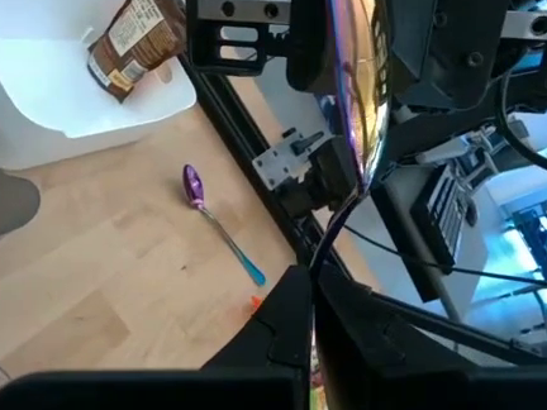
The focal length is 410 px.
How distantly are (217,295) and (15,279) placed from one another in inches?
7.87

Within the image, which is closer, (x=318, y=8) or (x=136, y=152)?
(x=318, y=8)

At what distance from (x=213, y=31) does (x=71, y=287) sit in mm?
240

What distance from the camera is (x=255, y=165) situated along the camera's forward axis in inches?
22.45

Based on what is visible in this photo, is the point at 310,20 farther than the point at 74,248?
No

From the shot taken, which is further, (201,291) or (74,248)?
(201,291)

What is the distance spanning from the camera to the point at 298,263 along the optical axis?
1.941 feet

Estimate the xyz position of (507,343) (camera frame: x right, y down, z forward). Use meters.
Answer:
(0.303, 0.180, 0.531)

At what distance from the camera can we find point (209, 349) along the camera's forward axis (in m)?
0.41

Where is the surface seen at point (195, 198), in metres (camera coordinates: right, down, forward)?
(-0.088, -0.008, 0.463)

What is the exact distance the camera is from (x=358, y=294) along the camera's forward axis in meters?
0.09

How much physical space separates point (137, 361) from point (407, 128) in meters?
0.40

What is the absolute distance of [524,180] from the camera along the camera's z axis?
4.50 meters

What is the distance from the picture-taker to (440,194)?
98.5cm

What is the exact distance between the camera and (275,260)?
55.2 centimetres

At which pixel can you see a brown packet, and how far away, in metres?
(133, 33), 0.396 metres

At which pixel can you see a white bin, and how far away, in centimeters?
(25, 79), 37.1 centimeters

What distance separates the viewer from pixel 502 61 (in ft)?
0.54

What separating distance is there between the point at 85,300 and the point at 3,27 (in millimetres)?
249
